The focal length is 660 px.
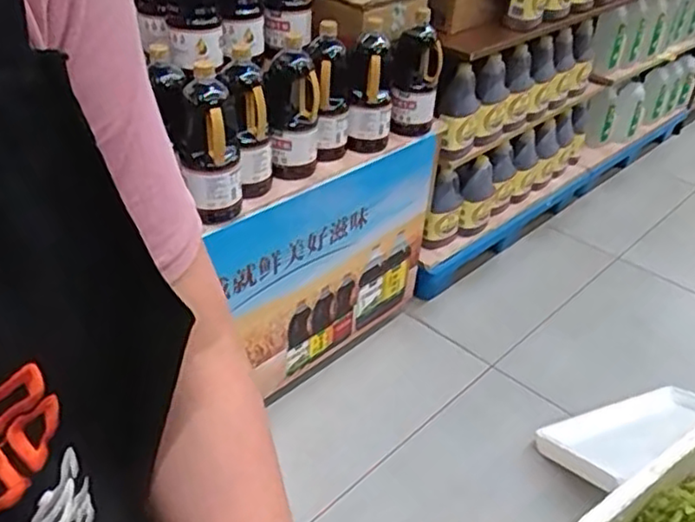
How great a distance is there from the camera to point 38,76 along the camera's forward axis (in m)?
0.215

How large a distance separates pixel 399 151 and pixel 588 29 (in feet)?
3.289

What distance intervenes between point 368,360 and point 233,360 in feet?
5.106

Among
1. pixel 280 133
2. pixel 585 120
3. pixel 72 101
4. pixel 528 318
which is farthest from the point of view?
pixel 585 120

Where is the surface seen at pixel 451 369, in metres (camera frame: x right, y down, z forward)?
(0.282, 0.296, 1.803)

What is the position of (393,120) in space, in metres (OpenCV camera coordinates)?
(0.109, -0.329, 1.558)

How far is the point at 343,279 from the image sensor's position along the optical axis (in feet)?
5.341

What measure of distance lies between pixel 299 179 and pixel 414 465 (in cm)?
80.6

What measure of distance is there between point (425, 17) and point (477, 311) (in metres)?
0.941

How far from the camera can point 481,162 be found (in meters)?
1.987

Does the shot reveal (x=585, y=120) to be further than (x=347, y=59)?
Yes

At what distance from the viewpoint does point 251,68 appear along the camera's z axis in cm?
121.2

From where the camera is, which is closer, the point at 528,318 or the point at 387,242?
the point at 387,242

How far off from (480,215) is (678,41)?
1.224m

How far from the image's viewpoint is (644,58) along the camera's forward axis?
7.902 feet

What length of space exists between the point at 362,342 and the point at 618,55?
1.336 meters

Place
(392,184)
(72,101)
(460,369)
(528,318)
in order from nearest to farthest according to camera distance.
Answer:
(72,101) → (392,184) → (460,369) → (528,318)

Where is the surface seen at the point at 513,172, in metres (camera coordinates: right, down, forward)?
(0.533, -0.282, 2.128)

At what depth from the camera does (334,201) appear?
149.0 centimetres

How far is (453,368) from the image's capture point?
1807mm

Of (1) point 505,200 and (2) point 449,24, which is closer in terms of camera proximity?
(2) point 449,24

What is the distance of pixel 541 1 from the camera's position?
168.6 cm

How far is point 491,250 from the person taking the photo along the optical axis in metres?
2.185
